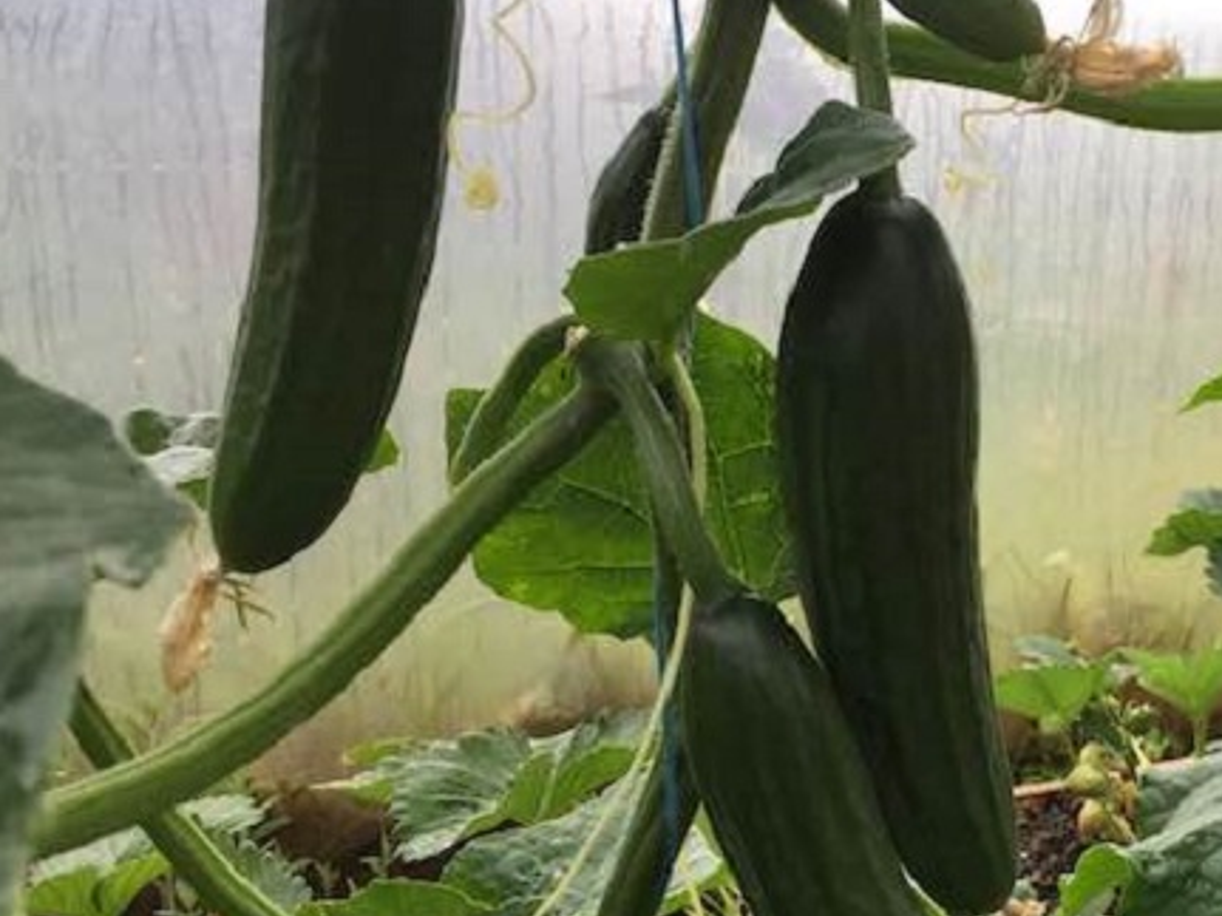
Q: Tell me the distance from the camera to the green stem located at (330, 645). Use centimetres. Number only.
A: 72.0
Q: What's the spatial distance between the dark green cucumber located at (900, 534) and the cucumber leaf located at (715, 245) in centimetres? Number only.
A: 9.3
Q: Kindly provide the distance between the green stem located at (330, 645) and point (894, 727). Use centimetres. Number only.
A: 14.2
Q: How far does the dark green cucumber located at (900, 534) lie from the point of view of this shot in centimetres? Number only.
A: 70.1
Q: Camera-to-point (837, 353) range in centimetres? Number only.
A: 69.1
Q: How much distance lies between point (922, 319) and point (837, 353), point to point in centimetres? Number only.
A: 2.2
